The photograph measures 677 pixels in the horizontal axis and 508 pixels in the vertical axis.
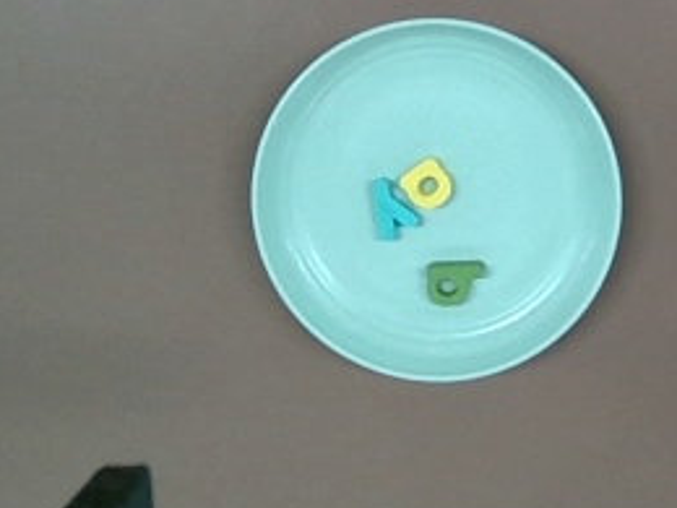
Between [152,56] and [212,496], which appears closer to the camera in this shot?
[152,56]

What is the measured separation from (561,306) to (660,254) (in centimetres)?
6.3

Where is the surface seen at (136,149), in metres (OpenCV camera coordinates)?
(-0.111, -0.060, 0.595)

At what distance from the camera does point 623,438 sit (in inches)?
22.81

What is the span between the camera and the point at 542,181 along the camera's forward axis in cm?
54.7

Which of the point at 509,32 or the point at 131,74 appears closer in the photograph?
the point at 509,32

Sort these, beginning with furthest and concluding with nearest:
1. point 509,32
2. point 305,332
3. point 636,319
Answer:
point 305,332 → point 636,319 → point 509,32

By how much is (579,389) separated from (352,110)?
205mm

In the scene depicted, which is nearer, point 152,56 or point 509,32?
point 509,32

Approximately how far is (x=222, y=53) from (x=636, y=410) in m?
0.31

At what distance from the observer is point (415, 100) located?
549mm

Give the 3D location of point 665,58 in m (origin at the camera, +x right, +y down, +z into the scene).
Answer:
(0.177, -0.105, 0.522)

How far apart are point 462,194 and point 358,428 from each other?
15.3cm

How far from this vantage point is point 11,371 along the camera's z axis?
2.113 feet

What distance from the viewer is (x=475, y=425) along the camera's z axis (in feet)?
1.95

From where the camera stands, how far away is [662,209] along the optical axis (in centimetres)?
54.2

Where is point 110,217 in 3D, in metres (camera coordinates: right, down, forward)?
(-0.127, -0.023, 0.608)

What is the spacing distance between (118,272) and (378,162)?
0.545 ft

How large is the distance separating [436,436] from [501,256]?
0.12 m

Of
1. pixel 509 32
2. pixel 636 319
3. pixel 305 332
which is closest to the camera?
pixel 509 32

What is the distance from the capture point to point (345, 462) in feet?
2.02

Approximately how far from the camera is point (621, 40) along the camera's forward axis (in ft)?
1.72

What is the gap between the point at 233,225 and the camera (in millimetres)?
594
